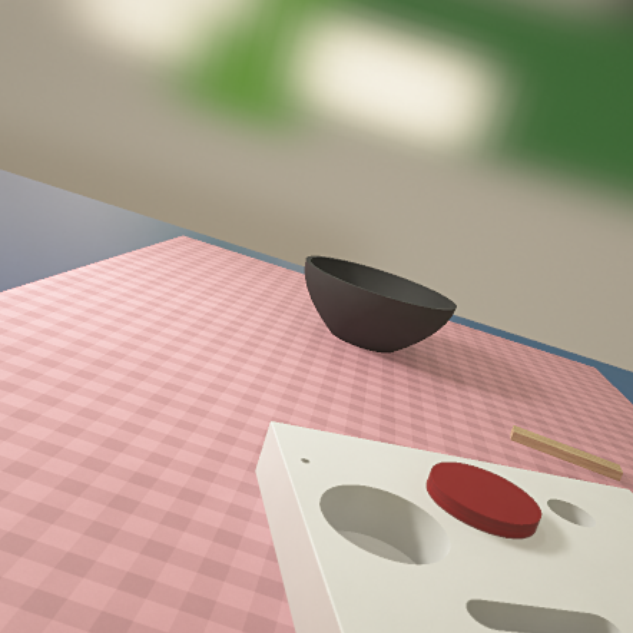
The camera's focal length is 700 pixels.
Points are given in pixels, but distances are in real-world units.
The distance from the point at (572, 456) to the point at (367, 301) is 197 mm.
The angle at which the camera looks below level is 13°.
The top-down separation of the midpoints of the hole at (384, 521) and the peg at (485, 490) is 63 mm.
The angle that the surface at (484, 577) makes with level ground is 0°.
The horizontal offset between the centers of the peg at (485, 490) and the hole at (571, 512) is 55 mm.
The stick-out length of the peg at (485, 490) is 7 mm.
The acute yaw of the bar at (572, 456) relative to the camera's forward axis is 78°.
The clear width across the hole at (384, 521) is 54 mm.
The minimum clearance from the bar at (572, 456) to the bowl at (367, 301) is 119 mm.
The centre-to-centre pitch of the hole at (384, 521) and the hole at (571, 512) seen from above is 117 mm.
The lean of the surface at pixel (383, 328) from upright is 36°.
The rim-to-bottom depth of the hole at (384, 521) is 22 mm.
